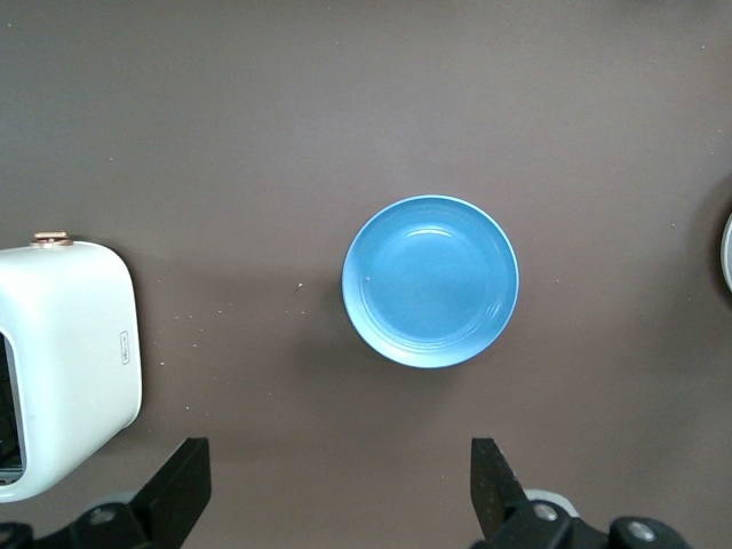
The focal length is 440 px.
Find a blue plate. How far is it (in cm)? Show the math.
Pixel: (430, 268)
Edge pixels: (342, 281), (518, 281)
Size in pixels = 518 − 342 = 176 px
Actual size ≈ 19.8 cm
Distance from the camera = focal length × actual size ÷ size in pixels = 440 × 19.8 ÷ 176 = 49.5 cm
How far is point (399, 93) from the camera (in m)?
0.489
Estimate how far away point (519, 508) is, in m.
0.109
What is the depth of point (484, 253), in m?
0.505
